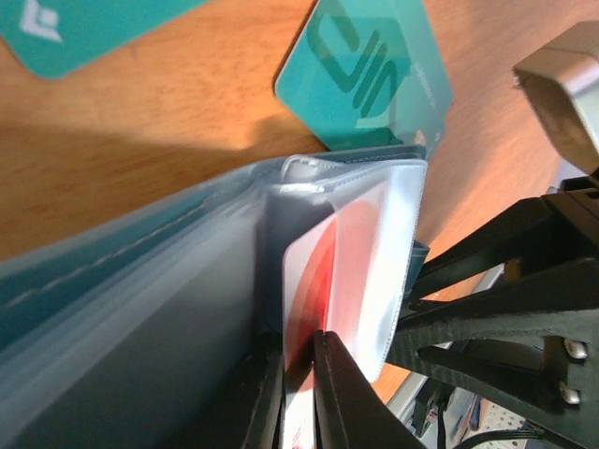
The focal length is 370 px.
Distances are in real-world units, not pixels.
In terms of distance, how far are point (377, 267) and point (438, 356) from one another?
0.055m

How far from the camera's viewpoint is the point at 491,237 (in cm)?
14.6

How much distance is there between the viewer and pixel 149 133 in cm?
6.4

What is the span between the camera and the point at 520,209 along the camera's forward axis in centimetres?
14.8

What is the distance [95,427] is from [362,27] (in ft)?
0.347

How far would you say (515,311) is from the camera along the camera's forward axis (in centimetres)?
11.3

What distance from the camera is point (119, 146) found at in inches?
2.41

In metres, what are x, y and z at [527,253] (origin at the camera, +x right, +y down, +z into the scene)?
(0.092, 0.013, 0.145)

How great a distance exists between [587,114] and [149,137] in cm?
11.0

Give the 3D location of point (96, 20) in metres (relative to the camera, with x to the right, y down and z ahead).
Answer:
(-0.029, -0.029, 0.052)

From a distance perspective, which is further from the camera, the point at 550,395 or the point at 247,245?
the point at 550,395

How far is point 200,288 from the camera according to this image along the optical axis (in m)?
0.073

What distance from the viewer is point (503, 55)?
0.584 feet

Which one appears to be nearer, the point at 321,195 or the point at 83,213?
the point at 83,213

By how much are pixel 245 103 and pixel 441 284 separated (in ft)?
0.384

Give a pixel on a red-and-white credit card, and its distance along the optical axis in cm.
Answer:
(314, 271), 8.4 cm

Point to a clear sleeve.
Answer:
(392, 234)

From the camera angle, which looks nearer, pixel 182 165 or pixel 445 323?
pixel 182 165

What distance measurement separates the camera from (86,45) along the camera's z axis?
0.052m
